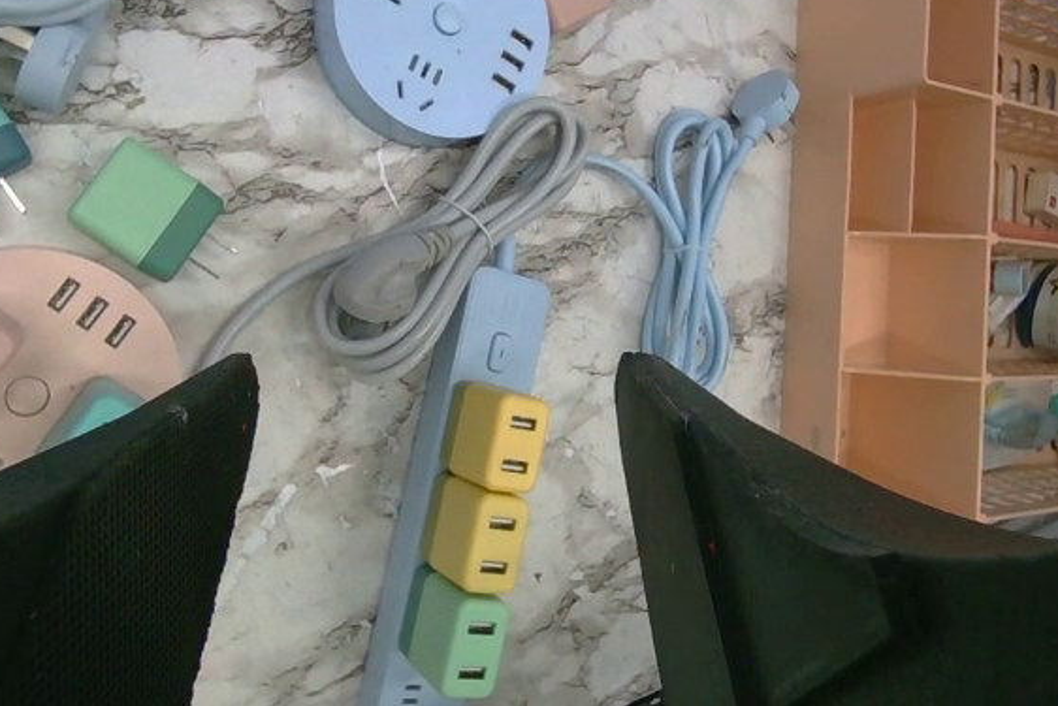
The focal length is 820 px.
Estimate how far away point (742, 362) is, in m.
0.49
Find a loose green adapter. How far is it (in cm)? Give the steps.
Location: (142, 206)
Opposite edges: (97, 174), (196, 246)
Span in pixels = sqrt((196 - 97)^2 + (246 - 174)^2) = 122 px
True span ≈ 4.5 cm
Distance from the camera = focal length * true span / span in pixels = 820 * 4.5 / 122 = 30.2 cm
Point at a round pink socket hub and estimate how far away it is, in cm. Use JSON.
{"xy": [48, 353], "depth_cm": 29.7}
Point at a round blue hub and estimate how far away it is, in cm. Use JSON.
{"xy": [433, 21], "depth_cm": 36.7}
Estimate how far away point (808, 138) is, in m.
0.50
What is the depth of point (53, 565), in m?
0.07
